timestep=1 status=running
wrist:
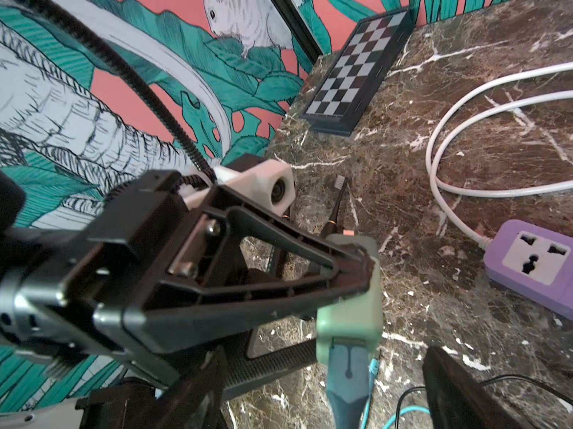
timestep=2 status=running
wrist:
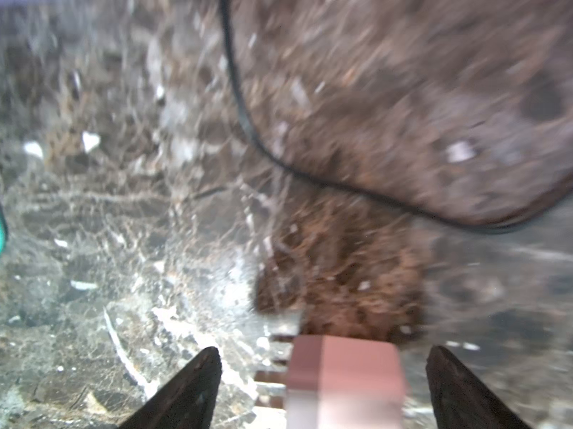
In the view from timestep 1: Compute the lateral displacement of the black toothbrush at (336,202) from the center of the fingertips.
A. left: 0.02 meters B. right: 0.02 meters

B. right: 0.02 meters

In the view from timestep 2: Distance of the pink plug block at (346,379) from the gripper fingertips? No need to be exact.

0.01 meters.

